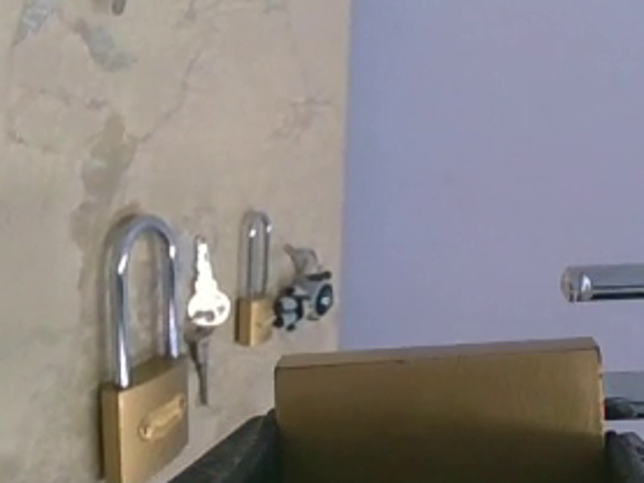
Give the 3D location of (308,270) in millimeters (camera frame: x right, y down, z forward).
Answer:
(-7, 19, 601)

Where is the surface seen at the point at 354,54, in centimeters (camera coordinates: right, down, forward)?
(2.7, -14.2, 70.4)

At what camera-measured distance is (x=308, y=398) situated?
0.134 metres

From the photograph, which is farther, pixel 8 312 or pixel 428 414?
pixel 8 312

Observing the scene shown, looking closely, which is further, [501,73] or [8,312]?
[501,73]

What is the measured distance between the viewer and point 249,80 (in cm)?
50.6

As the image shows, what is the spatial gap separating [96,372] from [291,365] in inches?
11.10

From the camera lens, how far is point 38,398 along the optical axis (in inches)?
14.36

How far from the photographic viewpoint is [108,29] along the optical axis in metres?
0.386

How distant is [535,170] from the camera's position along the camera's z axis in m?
0.668

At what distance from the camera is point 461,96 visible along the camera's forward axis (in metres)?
0.680

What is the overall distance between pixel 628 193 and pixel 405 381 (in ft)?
1.838

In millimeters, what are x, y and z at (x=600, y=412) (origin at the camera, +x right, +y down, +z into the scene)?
(41, 26, 130)

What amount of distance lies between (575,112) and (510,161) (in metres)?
0.061

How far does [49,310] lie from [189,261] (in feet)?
0.343

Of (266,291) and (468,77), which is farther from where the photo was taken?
(468,77)

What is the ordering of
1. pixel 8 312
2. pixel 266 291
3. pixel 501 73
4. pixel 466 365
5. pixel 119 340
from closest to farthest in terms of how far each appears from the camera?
1. pixel 466 365
2. pixel 8 312
3. pixel 119 340
4. pixel 266 291
5. pixel 501 73

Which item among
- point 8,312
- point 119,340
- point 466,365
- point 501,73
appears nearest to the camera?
point 466,365

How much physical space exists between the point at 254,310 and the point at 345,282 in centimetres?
22.5

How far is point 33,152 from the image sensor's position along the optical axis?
1.155 ft

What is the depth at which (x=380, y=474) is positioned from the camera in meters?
0.132

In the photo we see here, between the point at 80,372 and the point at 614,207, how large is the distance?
41.6 centimetres

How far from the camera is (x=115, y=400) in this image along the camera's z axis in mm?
395
